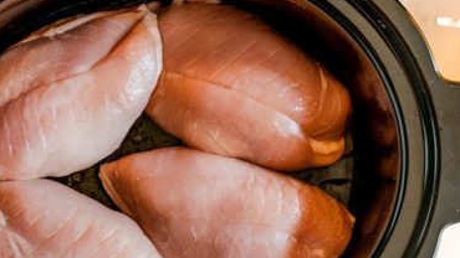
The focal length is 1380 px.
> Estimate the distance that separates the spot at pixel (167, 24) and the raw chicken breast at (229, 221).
0.128 metres
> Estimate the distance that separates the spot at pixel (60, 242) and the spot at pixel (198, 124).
0.111 metres
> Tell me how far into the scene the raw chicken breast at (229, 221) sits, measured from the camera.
0.828 metres
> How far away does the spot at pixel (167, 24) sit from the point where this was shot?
0.850 metres
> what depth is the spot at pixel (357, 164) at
0.858 metres
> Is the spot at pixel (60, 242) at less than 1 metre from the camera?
yep
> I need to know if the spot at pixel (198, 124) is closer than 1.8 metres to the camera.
yep
